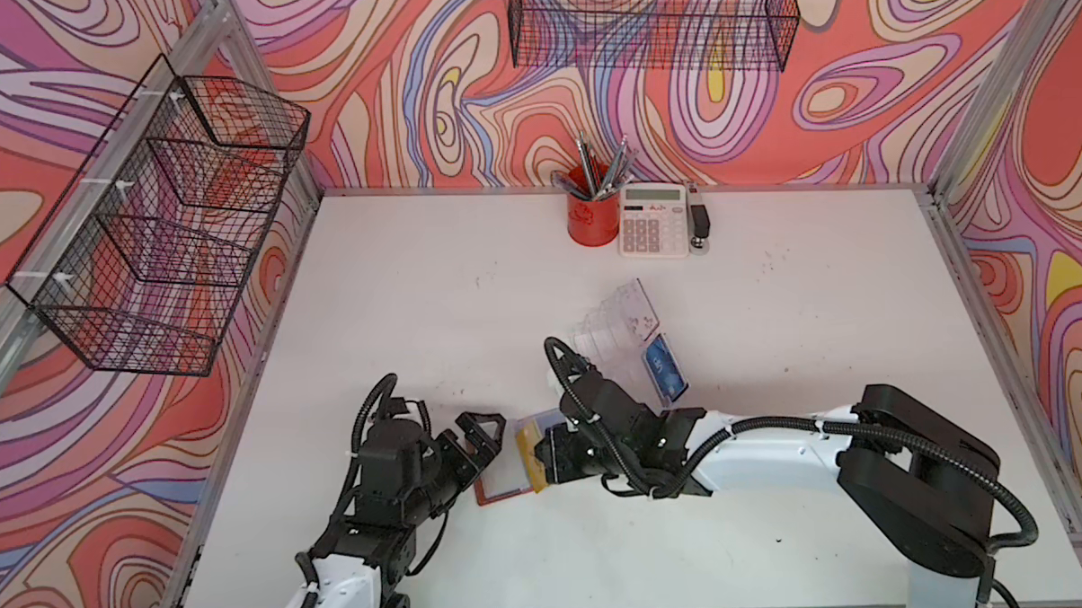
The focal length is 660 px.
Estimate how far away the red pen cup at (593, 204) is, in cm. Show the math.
Edges: (593, 163), (593, 246)
Real size: about 14.4 cm
Size in pixels = 246 - 163 = 83 px
Distance = focal length * real size / size in pixels = 660 * 14.4 / 83 = 114.5 cm
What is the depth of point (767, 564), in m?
0.817
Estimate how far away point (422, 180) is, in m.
1.269
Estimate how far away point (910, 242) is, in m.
1.176
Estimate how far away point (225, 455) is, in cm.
95.8
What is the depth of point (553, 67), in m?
1.096
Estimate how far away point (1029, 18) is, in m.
1.007
